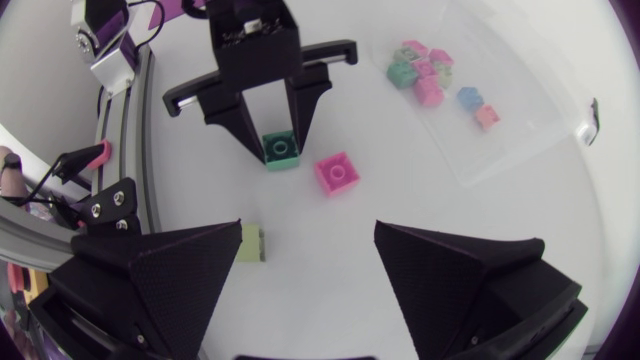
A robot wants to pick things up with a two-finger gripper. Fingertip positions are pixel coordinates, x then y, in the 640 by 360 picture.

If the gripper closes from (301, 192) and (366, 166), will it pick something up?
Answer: Yes

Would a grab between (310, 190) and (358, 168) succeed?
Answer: Yes

